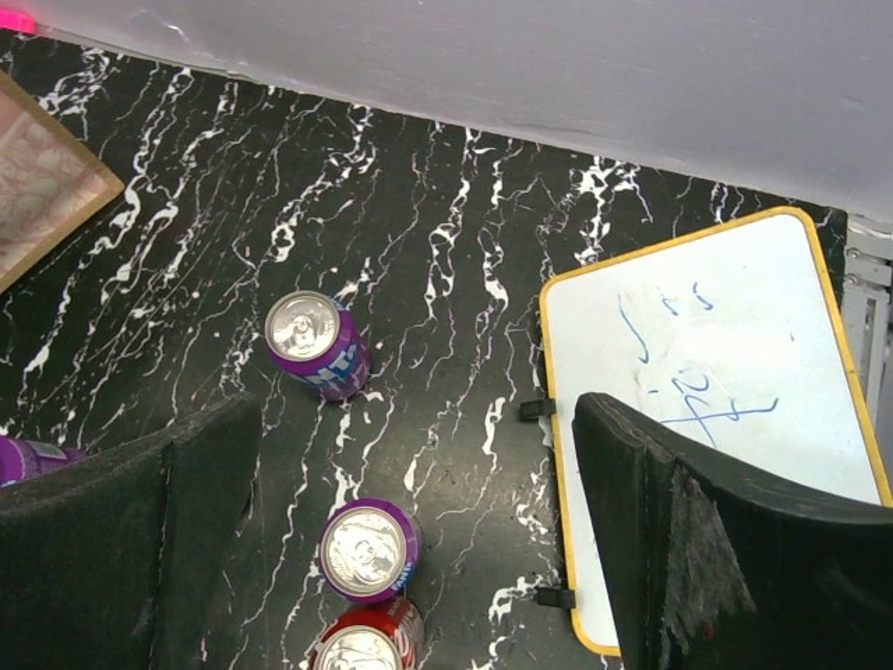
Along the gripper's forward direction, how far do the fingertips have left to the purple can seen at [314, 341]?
The purple can seen at [314, 341] is 16.8 centimetres ahead.
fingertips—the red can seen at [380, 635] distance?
That's about 24.7 centimetres.
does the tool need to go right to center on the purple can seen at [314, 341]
no
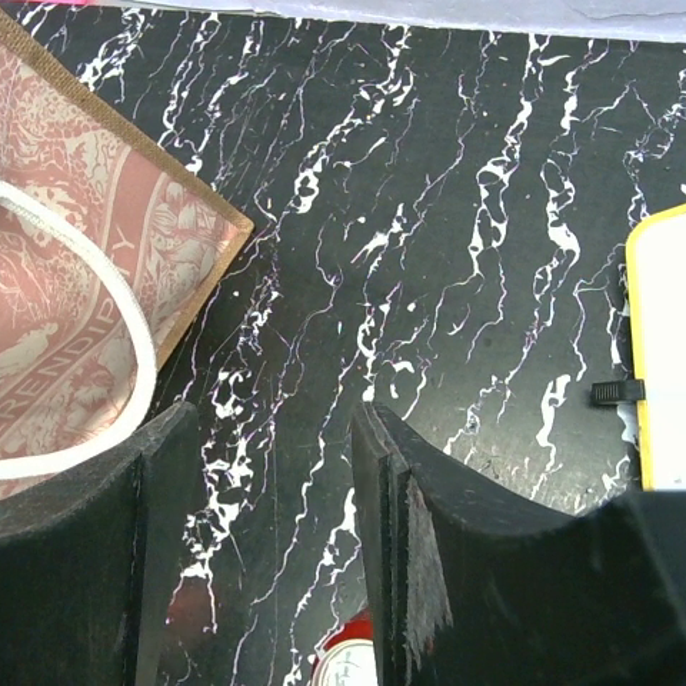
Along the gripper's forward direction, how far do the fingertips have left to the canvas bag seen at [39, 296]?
The canvas bag seen at [39, 296] is 15.2 centimetres ahead.
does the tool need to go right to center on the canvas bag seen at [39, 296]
no
